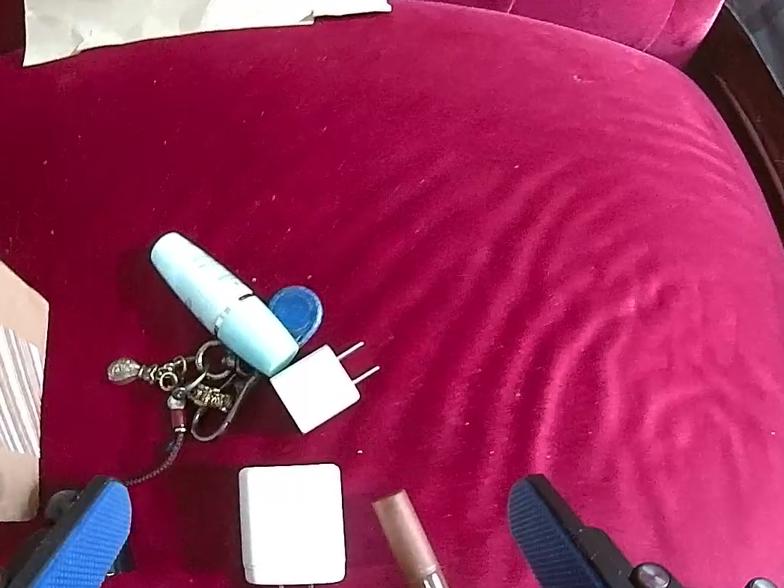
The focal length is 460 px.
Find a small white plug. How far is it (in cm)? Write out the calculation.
Position in the image: (317, 389)
Edge pixels: (311, 353), (345, 409)
Size in the image = sqrt((345 - 311)**2 + (409 - 353)**2) = 66 px
Physical size ~ 2.8 cm
Depth = focal length * physical size / size in the image = 460 * 2.8 / 66 = 19.5 cm
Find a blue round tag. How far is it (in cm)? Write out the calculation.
Position in the image: (296, 307)
Edge pixels: (282, 289), (316, 330)
Size in the image = sqrt((316 - 282)**2 + (330 - 289)**2) = 53 px
Physical size ~ 2.7 cm
Depth = focal length * physical size / size in the image = 460 * 2.7 / 53 = 23.4 cm
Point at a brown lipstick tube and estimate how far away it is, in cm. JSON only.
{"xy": [418, 553], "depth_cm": 18.2}
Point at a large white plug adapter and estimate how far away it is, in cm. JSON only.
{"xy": [292, 524], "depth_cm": 17.4}
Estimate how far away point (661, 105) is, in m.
0.293
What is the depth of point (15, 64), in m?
0.274
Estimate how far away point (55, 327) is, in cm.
21.4
